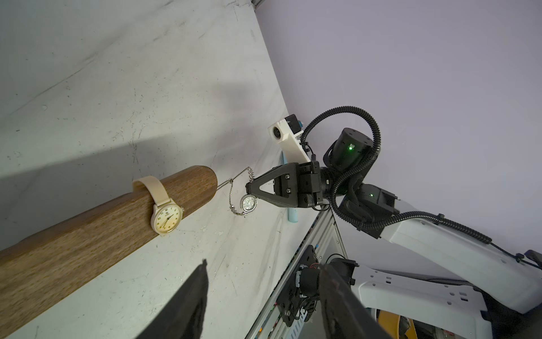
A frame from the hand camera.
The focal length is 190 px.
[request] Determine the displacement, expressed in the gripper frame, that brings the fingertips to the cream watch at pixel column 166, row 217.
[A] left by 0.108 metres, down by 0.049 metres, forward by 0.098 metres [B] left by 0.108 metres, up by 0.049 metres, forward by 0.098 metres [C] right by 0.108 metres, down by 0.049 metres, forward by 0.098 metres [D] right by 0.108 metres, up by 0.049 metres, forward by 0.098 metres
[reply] [A]
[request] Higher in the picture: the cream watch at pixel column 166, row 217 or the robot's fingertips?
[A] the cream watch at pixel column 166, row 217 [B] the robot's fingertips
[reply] [A]
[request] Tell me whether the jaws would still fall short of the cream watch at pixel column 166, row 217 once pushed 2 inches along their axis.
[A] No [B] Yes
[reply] [B]
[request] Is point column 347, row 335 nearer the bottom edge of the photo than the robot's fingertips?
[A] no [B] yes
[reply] [B]
